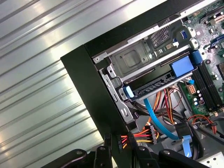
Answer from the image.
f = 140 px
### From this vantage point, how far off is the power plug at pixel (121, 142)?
The camera sees the power plug at pixel (121, 142) at a depth of 174 mm.

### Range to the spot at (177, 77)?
The camera is separated from the spot at (177, 77) by 204 mm.

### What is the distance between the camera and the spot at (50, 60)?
The range from the camera to the spot at (50, 60) is 353 mm.

